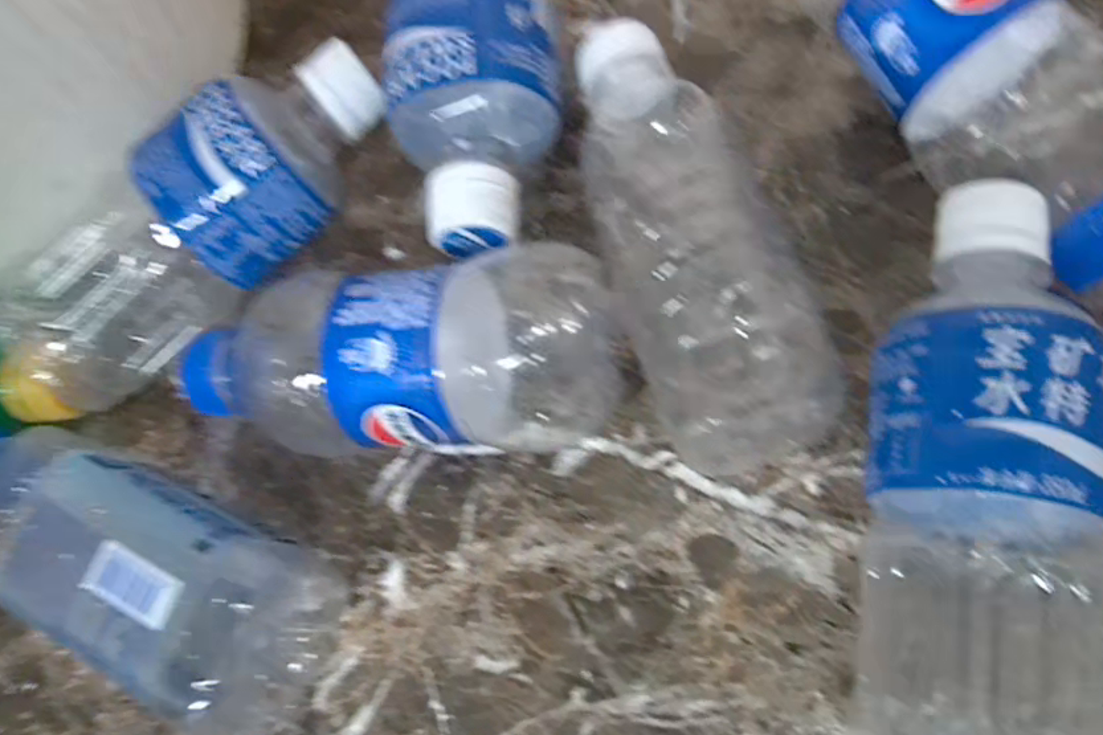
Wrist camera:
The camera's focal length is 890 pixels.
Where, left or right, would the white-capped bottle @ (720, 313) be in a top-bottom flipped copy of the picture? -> right
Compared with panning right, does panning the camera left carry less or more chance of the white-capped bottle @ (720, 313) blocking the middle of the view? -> less
